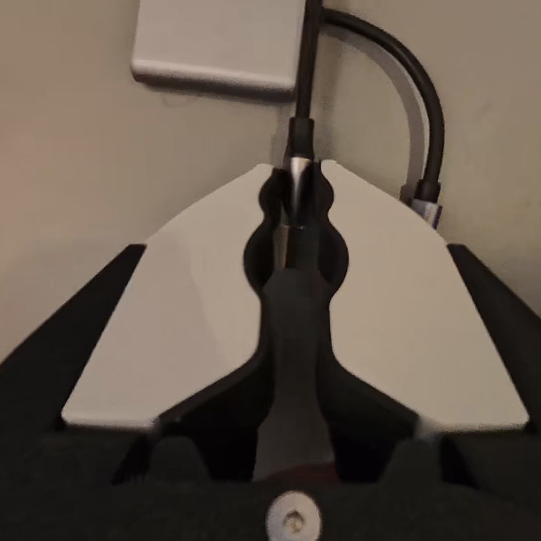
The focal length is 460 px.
Input: Point (446, 93): less than 9.6 cm from camera? Yes or no?
Output: No.
Input: Point (11, 185): less than 20 cm from camera? Yes or no?
Output: Yes.
Input: Point (145, 355): less than 5.3 cm from camera? Yes or no?
Output: No.
Input: Point (383, 518): less than 7 cm from camera? Yes or no?
Output: Yes.
Input: Point (108, 28): less than 8 cm from camera? Yes or no?
Output: No.
Input: Point (26, 493): less than 8.8 cm from camera? Yes or no?
Output: Yes.
